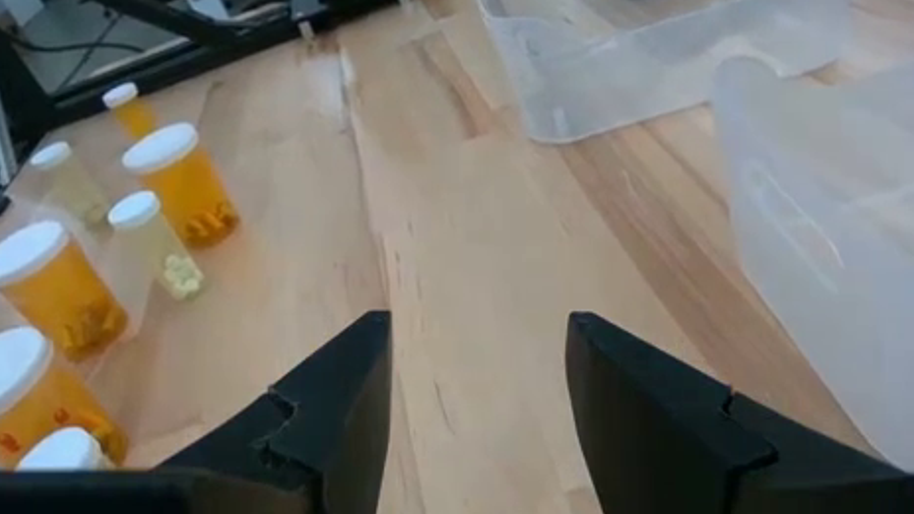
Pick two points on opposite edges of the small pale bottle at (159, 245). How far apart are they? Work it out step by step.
Actual size ~ 6.5 cm
Edges: (125, 199), (196, 294)
Size in the image = sqrt((196 - 125)**2 + (294 - 199)**2) = 119 px
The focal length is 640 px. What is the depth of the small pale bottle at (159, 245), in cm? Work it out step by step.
Distance from the camera = focal length * actual size / size in the image = 640 * 6.5 / 119 = 35.0 cm
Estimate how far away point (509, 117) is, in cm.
41.2
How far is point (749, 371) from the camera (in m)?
0.221
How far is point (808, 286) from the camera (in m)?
0.194
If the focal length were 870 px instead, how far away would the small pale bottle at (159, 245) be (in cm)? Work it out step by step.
Distance from the camera = focal length * actual size / size in the image = 870 * 6.5 / 119 = 47.5 cm
